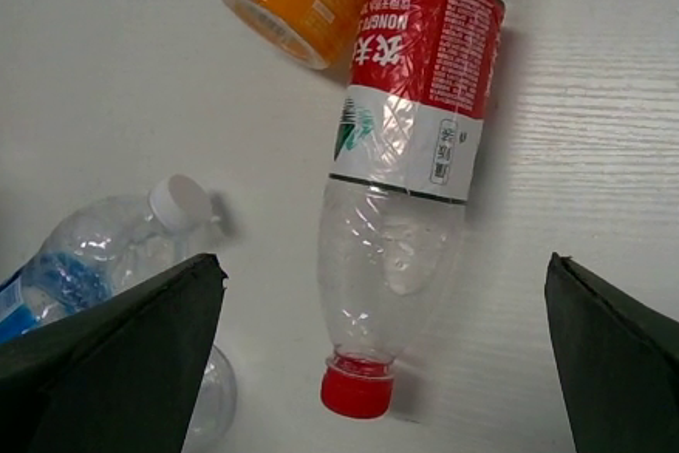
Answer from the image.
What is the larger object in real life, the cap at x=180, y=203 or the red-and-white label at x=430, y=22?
the red-and-white label
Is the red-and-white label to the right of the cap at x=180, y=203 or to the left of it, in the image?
right
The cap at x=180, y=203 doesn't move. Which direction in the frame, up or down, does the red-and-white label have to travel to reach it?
down
